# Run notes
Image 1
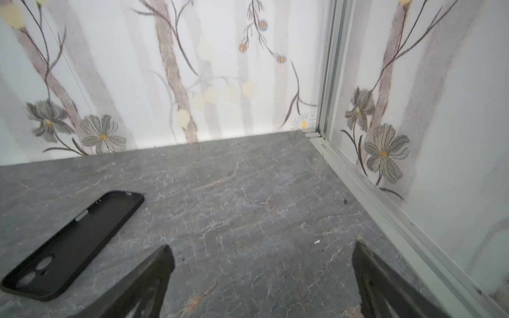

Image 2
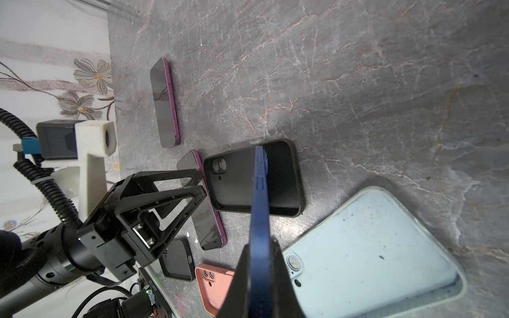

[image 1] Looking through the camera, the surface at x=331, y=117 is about 51 cm away.
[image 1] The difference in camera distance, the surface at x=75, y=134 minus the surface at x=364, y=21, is 9 cm.
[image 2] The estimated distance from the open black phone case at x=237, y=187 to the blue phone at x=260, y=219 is 16 cm.
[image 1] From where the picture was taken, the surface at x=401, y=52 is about 29 cm away.
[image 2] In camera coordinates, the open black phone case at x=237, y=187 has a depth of 24 cm.
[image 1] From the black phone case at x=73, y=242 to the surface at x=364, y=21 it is 60 cm.
